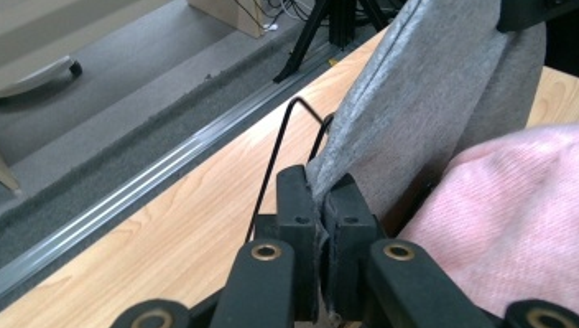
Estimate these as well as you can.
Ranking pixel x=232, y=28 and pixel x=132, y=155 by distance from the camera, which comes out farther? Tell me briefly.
That's pixel x=232, y=28.
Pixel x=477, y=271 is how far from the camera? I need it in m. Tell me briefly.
Its depth is about 0.12 meters.
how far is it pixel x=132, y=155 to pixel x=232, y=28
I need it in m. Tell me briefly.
Estimated: 0.82 meters.
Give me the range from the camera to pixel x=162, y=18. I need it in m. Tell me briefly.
1.83 meters or so.
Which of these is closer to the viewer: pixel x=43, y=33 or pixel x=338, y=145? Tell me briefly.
Pixel x=338, y=145, it seems.
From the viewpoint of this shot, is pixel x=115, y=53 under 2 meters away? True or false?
True
